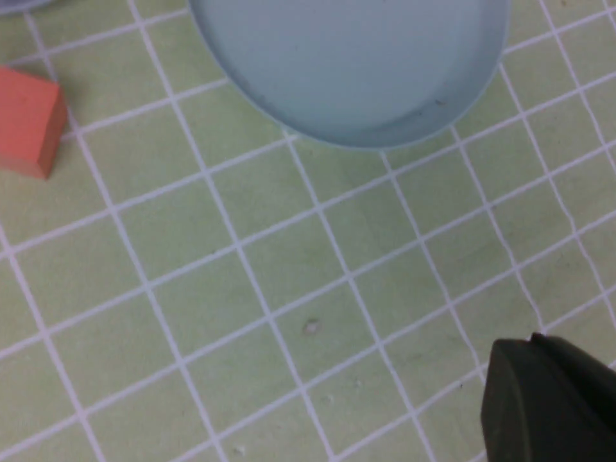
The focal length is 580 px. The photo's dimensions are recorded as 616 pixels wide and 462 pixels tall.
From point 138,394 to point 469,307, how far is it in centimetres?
18.2

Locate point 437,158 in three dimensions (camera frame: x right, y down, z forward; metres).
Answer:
(0.075, -0.042, 0.335)

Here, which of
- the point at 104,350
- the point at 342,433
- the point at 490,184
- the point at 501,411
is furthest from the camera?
the point at 490,184

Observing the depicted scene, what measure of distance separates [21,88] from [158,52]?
77 mm

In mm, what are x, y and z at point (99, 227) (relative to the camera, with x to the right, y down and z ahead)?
(-99, -2, 276)

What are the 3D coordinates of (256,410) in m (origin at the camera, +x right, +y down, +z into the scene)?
(-0.025, 0.088, 0.283)

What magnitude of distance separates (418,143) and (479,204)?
1.99 inches

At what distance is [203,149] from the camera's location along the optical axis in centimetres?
29.6

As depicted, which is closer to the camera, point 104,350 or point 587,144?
point 104,350

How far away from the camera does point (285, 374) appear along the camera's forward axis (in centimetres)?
29.0

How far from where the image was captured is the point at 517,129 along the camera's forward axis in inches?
13.90

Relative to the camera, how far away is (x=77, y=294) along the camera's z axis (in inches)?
10.58

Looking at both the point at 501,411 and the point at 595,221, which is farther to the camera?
the point at 595,221

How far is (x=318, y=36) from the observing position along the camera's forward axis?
0.321 m

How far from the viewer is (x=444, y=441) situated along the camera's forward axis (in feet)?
1.013

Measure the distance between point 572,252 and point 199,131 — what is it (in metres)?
0.230

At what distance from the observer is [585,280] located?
351 mm

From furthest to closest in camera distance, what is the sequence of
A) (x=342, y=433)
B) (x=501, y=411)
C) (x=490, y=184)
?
(x=490, y=184) > (x=342, y=433) > (x=501, y=411)

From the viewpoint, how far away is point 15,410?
0.834ft

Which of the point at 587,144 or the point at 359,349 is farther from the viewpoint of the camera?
the point at 587,144

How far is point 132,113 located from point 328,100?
0.103 m

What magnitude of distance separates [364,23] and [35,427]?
0.266 meters

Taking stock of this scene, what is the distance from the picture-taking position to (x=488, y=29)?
13.49 inches
